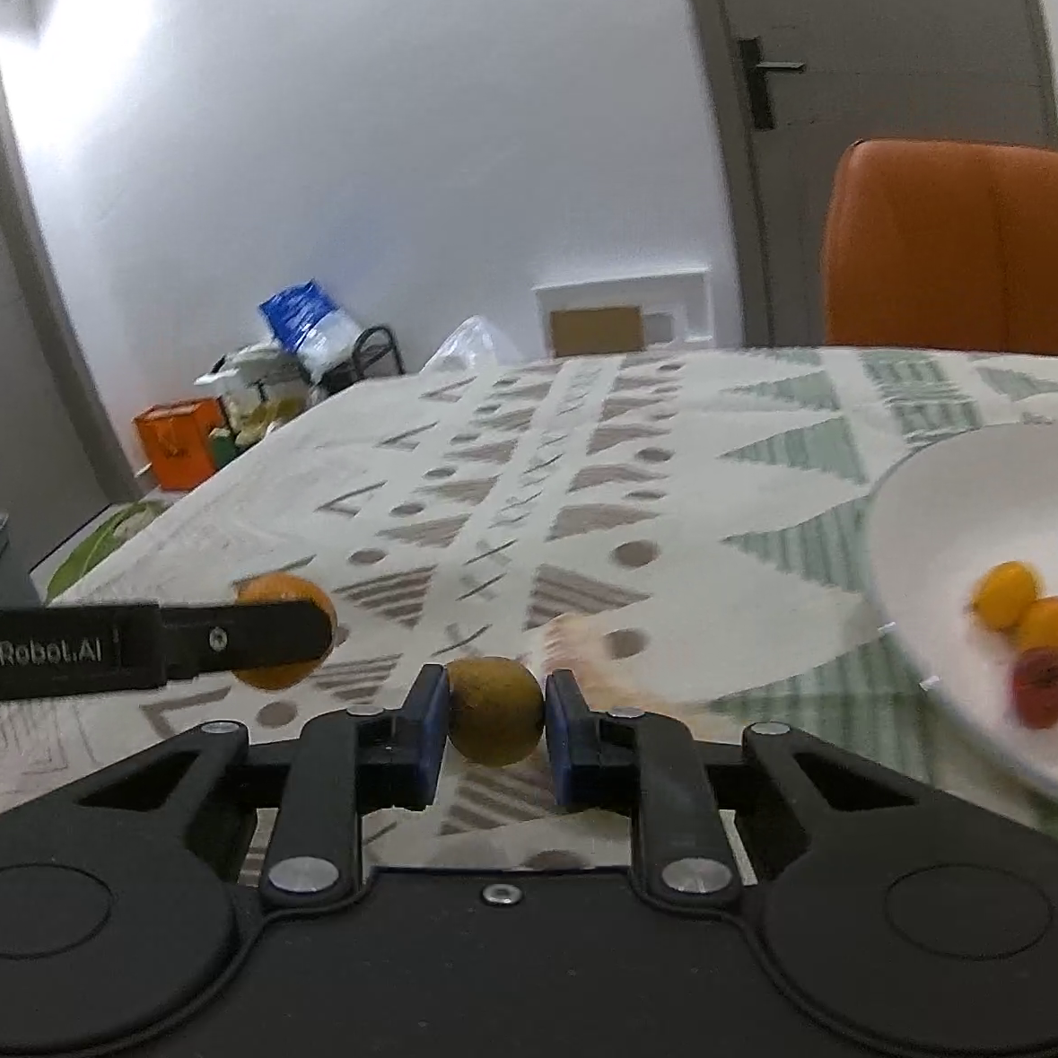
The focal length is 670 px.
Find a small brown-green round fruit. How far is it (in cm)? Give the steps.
Position in the image: (494, 711)
Opposite edges: (493, 657), (497, 767)
Size in pixels = √((497 − 493)² + (767 − 657)²) = 110 px
True size ≈ 2.1 cm
Depth = focal length × true size ÷ size in pixels = 670 × 2.1 ÷ 110 = 12.8 cm
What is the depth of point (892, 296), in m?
0.549
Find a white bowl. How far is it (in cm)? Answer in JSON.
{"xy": [923, 513], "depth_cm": 21.7}
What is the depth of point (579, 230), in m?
1.586
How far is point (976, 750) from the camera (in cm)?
15.5
